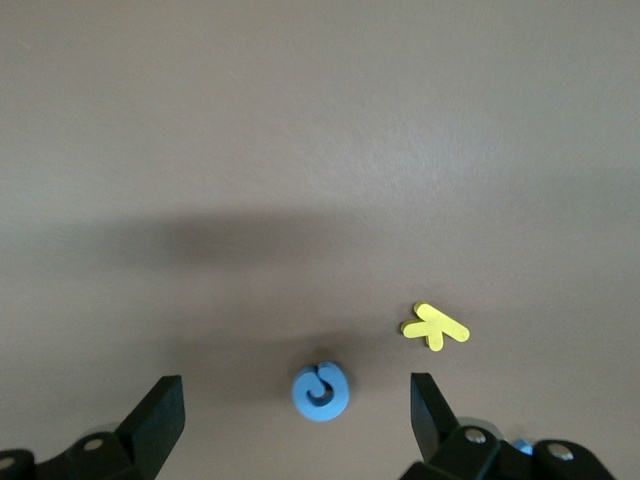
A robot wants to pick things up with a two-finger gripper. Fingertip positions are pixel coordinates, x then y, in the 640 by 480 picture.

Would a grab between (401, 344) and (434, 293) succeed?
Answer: Yes

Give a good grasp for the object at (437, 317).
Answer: [[392, 297], [474, 356]]

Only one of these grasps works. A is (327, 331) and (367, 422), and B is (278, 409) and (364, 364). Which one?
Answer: B

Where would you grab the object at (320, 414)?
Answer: [[275, 390], [367, 388]]

